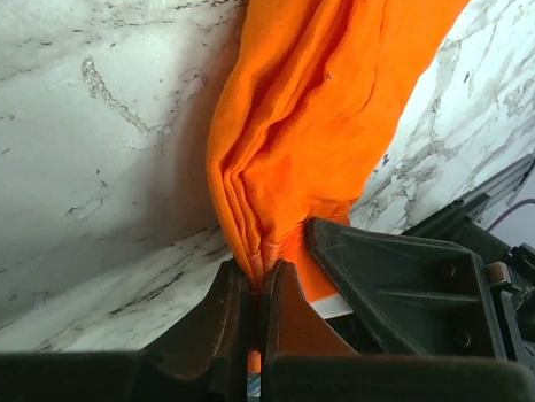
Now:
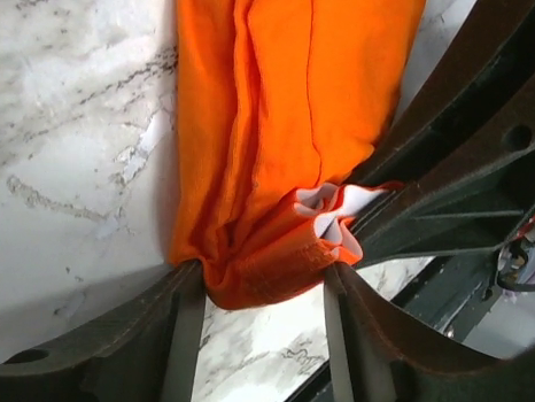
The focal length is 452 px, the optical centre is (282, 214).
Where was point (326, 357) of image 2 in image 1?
hidden
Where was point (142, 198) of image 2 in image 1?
[185, 122]
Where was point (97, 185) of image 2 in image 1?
[155, 95]
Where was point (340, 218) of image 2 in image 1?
moved
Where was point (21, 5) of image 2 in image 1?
out of view
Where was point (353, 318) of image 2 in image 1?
on the gripper
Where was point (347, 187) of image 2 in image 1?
moved
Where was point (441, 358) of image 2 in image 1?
on the gripper
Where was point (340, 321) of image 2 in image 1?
on the gripper
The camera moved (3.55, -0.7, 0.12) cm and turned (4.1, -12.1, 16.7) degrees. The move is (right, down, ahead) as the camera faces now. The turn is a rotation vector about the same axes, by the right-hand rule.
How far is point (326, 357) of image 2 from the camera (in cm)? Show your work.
In image 1: hidden, so can't triangulate
Depth by eye ≈ 24.4 cm
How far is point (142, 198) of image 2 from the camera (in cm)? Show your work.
In image 1: (185, 122)
Lens distortion: small
Corrected for the turn = (185, 122) rotated by (-4.1, 12.1, -16.7) degrees = (264, 174)
Shift in x = 264 − 142 = 122 px
Pixels from centre = 264 − 282 = -18 px
Depth = (focal length × move right − pixels from centre × move ahead) / shift = (452 × 3.55 − (-18) × 0.12) / 122 = (1604.6 − (-2.16)) / 122 = 1606.76 / 122 = 13.2 cm
